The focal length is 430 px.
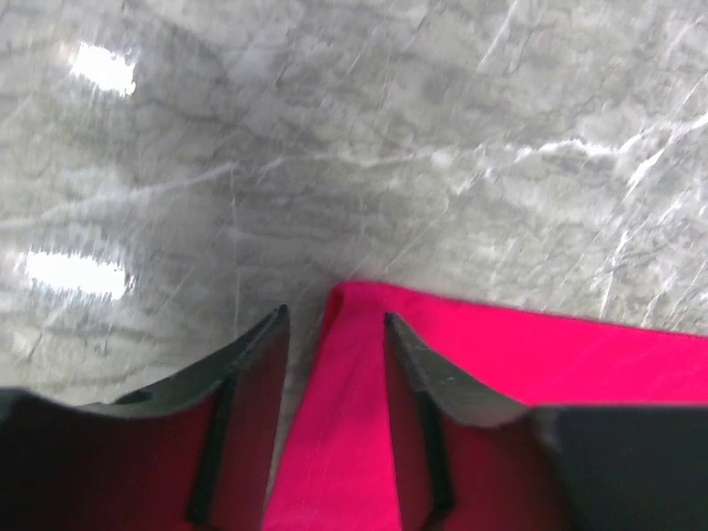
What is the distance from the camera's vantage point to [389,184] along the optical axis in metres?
0.152

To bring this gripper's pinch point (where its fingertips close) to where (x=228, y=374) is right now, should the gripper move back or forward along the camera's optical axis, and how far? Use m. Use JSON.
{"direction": "back", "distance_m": 0.060}

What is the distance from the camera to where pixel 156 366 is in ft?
0.481

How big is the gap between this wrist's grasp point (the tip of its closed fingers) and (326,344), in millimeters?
17

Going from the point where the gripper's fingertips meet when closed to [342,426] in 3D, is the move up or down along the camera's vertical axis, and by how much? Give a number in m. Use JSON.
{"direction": "down", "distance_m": 0.047}

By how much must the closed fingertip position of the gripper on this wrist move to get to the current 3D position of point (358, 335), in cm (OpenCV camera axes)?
(0.8, 0.8, 1.5)

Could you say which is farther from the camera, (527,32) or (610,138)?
(610,138)

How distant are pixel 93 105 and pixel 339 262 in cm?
8.7

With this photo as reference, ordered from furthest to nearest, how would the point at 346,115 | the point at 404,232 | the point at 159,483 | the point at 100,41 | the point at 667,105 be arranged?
the point at 667,105, the point at 404,232, the point at 346,115, the point at 100,41, the point at 159,483

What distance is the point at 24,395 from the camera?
35 millimetres

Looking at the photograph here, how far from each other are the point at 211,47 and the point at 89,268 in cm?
7.4

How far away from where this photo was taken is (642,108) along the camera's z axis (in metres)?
0.177

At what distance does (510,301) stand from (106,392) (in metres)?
0.160

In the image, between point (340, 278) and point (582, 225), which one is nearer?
point (340, 278)

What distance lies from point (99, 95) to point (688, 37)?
216mm

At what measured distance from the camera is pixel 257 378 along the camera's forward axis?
0.099 meters

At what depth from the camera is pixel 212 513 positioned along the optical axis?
0.243 ft

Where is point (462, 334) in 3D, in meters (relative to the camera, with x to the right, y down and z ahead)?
(0.046, 0.028, 0.182)

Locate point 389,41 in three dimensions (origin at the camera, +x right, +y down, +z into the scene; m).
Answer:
(0.012, -0.072, 0.136)

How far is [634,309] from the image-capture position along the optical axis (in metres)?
0.217

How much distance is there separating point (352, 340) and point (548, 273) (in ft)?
0.307

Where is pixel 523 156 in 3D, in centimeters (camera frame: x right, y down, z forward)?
(6.6, -4.3, 16.6)

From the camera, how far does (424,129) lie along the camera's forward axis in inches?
5.88

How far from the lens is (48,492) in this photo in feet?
0.124

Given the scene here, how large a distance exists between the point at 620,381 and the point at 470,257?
120 mm

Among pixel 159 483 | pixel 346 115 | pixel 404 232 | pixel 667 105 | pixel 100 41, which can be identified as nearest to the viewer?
pixel 159 483
